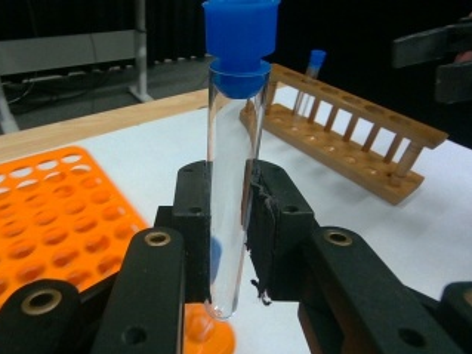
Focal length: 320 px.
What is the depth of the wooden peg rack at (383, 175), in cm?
38.8
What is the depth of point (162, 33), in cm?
230.7
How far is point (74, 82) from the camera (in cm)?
207.0
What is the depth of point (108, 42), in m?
1.717
